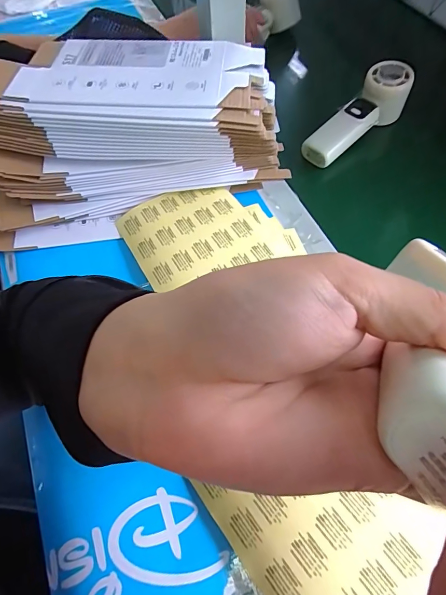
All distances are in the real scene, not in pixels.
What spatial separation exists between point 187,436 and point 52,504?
0.827 ft

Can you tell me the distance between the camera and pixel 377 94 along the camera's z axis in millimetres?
443

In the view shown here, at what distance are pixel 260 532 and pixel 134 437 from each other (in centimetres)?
19.0

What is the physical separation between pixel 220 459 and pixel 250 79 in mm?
353

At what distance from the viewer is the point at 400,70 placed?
44.5 centimetres

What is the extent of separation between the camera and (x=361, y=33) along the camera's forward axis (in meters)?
0.710

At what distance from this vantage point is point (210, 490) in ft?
0.848

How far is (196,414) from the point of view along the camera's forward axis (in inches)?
3.61

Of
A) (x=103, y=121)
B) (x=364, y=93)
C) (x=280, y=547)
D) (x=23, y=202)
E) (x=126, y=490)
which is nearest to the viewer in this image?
(x=280, y=547)

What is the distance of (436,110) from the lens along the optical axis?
0.636m

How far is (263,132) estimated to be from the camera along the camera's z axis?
0.317m

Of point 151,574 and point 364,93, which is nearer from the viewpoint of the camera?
point 151,574

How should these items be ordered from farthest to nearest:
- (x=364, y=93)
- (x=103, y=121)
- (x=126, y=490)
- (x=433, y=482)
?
(x=364, y=93) > (x=103, y=121) > (x=126, y=490) > (x=433, y=482)

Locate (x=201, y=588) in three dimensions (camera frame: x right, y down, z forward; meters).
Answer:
(-0.014, 0.195, 0.238)

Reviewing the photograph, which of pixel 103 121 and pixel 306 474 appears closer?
pixel 306 474

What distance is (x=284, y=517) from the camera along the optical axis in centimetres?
23.9

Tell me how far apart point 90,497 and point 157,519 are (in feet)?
0.183

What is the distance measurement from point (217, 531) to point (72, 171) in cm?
34.4

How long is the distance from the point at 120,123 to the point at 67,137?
0.182ft

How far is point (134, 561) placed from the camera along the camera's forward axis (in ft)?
0.808

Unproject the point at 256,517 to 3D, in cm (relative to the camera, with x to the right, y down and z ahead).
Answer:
(2.3, 15.1, 24.2)

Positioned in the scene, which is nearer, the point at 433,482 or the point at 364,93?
the point at 433,482

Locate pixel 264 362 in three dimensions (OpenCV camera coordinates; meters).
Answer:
(0.011, 0.017, 0.092)
